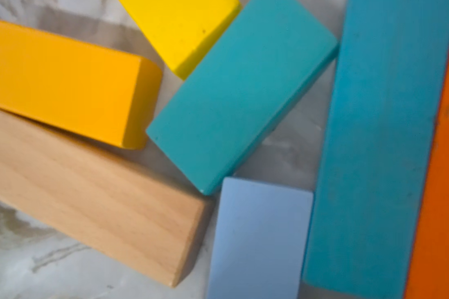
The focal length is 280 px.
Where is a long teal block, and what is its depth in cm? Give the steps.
Pixel: (274, 51)
Opposite edges: (177, 166), (307, 10)
Span in pixels = √((307 - 177)² + (166 - 10)²) = 203 px
Actual span ≈ 5.9 cm
Distance = focal length · actual span / span in pixels = 280 · 5.9 / 203 = 8.1 cm
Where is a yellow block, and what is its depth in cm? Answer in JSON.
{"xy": [181, 3], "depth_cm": 8.7}
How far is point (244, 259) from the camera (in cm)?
8.7
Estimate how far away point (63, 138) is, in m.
0.096
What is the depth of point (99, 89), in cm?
9.2
